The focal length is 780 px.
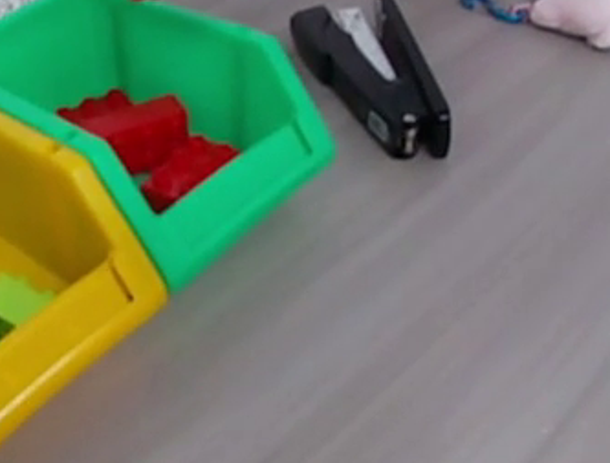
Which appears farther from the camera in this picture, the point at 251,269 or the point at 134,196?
the point at 251,269

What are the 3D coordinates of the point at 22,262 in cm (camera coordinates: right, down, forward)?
(-13.8, 1.5, 35.9)

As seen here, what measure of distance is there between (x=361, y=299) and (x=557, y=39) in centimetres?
30.5

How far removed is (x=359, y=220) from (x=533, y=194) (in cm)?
10.2

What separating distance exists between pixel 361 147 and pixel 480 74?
0.120 meters

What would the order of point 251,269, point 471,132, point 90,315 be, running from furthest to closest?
point 471,132 → point 251,269 → point 90,315

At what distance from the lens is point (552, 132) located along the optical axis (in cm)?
45.3

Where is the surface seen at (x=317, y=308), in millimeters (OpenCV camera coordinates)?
(6, 35, 349)

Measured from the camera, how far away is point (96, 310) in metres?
0.291

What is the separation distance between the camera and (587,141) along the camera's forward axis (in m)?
0.447

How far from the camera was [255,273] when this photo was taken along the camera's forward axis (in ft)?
1.192

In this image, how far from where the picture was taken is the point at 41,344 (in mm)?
274

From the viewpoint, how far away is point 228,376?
1.050 ft

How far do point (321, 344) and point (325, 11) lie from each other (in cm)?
25.3

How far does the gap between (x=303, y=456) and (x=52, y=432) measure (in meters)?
0.103

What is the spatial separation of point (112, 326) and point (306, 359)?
0.086 m

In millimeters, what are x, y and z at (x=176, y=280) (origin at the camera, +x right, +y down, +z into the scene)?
(-52, 20, 313)

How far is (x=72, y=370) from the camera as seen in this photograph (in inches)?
11.08

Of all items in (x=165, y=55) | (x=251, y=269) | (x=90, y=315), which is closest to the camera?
(x=90, y=315)

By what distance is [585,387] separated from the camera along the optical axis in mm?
318

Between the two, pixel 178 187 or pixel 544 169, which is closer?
pixel 178 187

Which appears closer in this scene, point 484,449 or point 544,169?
point 484,449

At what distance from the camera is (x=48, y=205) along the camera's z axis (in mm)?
319
